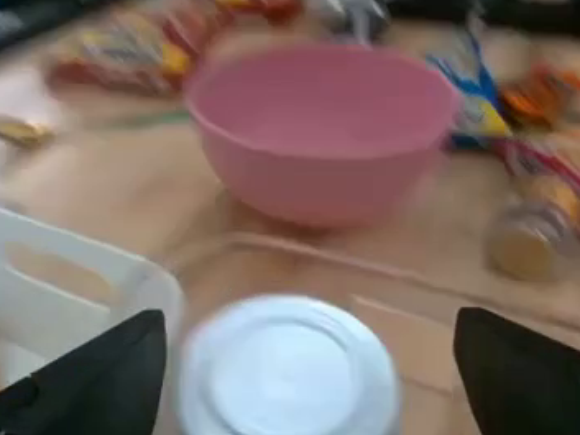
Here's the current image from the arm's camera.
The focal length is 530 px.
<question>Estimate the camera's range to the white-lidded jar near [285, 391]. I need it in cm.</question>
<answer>Roughly 10.1 cm.</answer>
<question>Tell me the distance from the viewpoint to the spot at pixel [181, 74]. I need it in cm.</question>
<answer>About 44.6 cm from the camera.</answer>
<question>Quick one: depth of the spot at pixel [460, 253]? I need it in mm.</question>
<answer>Depth: 302 mm.</answer>
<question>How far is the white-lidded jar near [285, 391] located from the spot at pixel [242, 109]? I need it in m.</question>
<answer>About 0.266 m.</answer>
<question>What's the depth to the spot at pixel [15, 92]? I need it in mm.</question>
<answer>Roughly 466 mm from the viewpoint.</answer>
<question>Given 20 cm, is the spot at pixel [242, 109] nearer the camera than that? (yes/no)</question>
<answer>no</answer>
